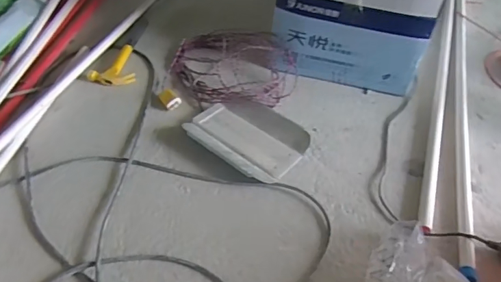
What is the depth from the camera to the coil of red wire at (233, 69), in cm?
108.8
